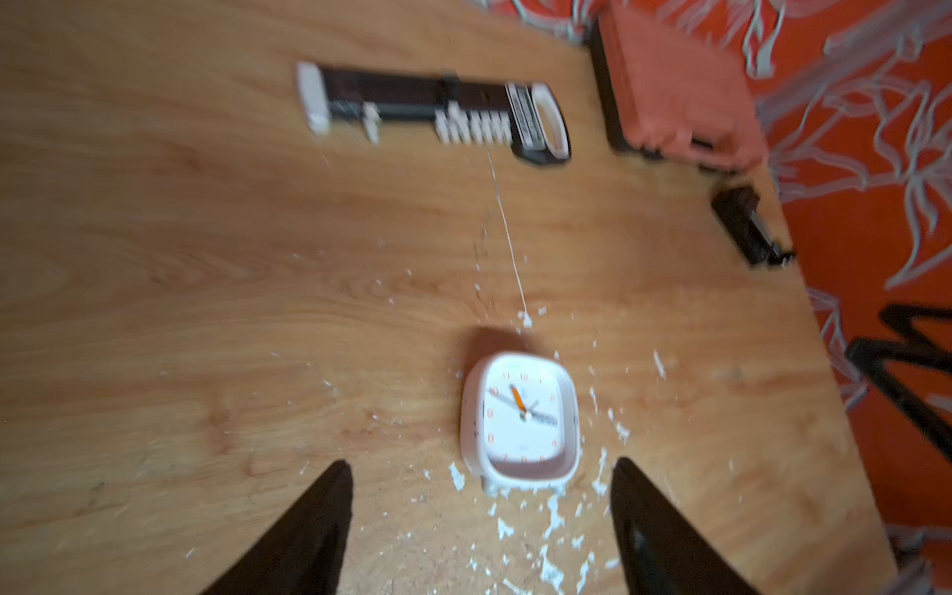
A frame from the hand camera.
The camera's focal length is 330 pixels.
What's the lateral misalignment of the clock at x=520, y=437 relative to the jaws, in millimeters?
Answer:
right by 30 mm
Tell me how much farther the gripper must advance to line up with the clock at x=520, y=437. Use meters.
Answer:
0.12 m
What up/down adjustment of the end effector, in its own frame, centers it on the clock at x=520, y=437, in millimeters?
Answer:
down by 121 mm
